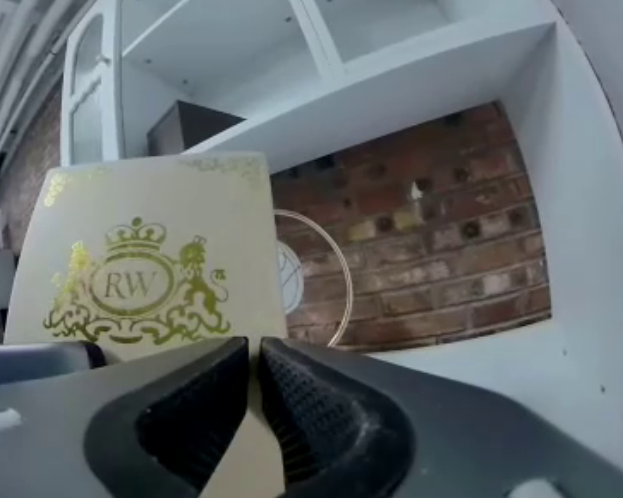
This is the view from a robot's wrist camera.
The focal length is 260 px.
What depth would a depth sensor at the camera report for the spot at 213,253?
12.8cm
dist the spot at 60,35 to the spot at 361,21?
178.2cm
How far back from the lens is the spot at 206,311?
12.0cm
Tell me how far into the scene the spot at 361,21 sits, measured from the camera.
45.7cm
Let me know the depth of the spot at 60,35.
76.0cm
